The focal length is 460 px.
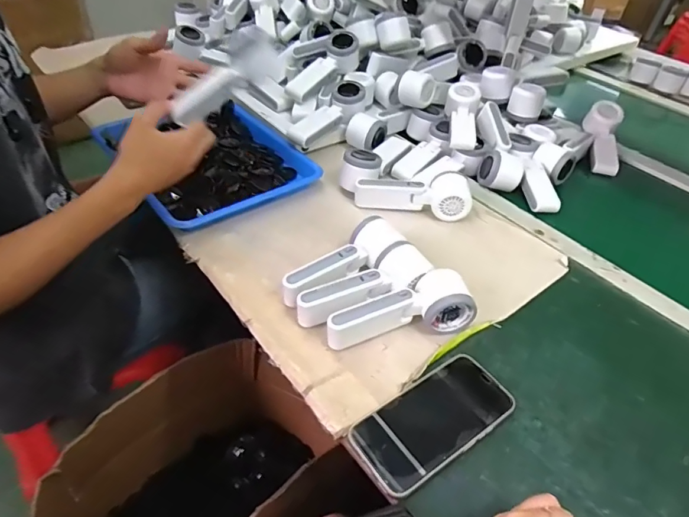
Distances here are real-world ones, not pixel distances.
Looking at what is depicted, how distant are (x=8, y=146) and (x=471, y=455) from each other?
62.1 centimetres

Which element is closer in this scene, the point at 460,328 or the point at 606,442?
the point at 606,442

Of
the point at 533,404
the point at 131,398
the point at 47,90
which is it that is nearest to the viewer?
the point at 533,404

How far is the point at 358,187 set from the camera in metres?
0.68

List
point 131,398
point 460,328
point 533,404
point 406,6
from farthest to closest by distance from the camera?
point 406,6 → point 131,398 → point 460,328 → point 533,404

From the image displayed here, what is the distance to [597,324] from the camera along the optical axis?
0.57 m

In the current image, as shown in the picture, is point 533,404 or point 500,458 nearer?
point 500,458

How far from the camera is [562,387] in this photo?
0.49 metres

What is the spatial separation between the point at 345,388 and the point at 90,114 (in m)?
0.64

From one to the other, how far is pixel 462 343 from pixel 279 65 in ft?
2.22

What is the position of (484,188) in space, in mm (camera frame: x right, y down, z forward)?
(227, -113, 749)

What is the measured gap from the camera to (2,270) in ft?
1.51

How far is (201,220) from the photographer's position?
0.61 meters

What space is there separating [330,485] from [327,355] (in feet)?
0.98

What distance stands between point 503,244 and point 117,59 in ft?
2.03

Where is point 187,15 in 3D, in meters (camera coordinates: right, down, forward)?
(-0.394, -0.609, 1.159)

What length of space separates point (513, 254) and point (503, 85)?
394 millimetres

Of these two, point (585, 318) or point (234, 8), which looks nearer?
point (585, 318)

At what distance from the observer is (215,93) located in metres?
0.61

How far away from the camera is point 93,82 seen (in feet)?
2.34

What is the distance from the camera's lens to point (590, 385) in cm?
49.5

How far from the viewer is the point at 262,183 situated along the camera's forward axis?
72.0 centimetres

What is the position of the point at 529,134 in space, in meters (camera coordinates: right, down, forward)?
(0.328, -0.219, 0.818)
